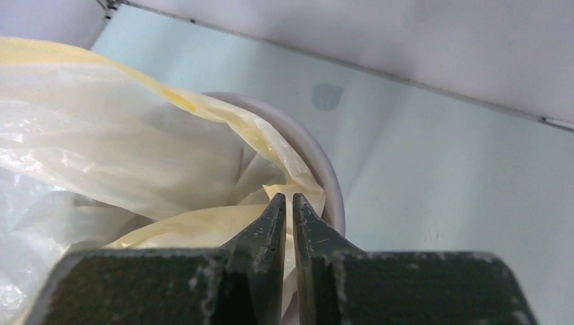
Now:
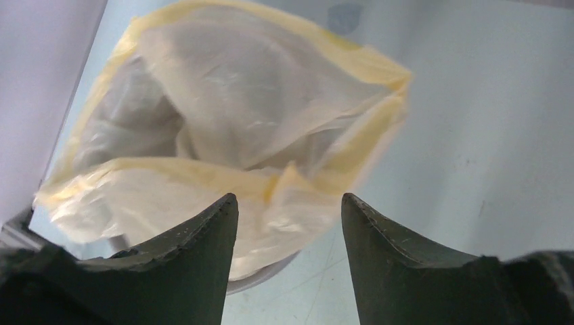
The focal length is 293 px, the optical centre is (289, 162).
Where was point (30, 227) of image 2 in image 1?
out of view
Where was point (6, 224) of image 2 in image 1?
out of view
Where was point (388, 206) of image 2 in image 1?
hidden
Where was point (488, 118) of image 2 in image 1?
[452, 197]
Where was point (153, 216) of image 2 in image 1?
hidden
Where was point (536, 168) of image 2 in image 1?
[494, 245]
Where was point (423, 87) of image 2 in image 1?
[396, 164]
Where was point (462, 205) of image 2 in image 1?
hidden
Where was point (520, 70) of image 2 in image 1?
[474, 157]
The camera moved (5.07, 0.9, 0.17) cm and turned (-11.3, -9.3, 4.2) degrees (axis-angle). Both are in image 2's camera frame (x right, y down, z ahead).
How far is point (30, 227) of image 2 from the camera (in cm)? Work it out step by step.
In image 1: out of view, so can't triangulate
Estimated depth ~ 67.8 cm
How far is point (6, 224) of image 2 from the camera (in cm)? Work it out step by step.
In image 1: out of view, so can't triangulate
Estimated depth ~ 67.9 cm
